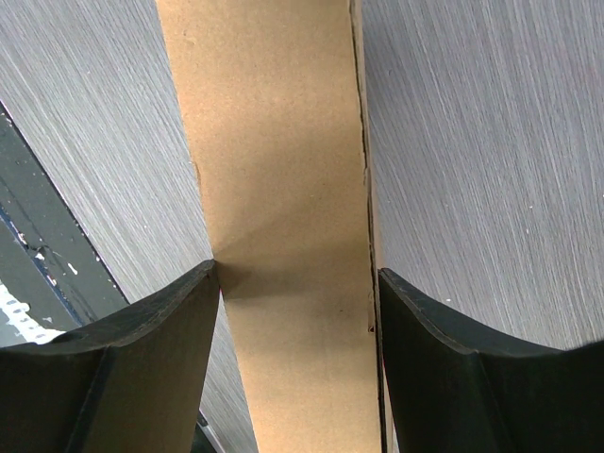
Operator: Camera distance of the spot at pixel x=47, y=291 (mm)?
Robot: About 363 mm
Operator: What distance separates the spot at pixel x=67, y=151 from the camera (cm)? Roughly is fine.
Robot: About 32 cm
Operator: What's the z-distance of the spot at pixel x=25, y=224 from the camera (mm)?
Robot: About 341 mm
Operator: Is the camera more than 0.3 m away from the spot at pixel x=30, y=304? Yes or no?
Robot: Yes
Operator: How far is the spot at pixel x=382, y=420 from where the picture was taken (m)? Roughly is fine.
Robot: About 0.16 m
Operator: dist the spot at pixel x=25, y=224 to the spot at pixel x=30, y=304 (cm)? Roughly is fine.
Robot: About 9 cm
